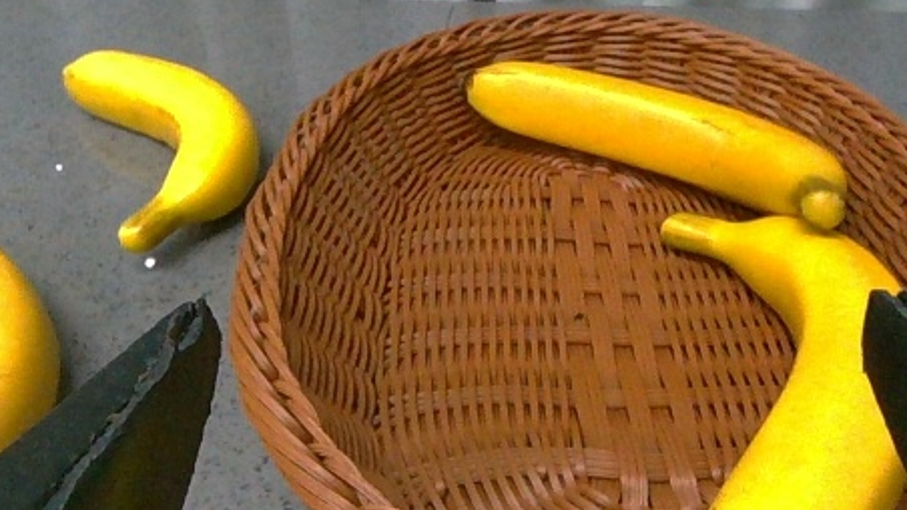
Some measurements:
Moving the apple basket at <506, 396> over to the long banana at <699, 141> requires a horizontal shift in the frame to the right.
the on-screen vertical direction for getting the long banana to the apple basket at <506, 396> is down
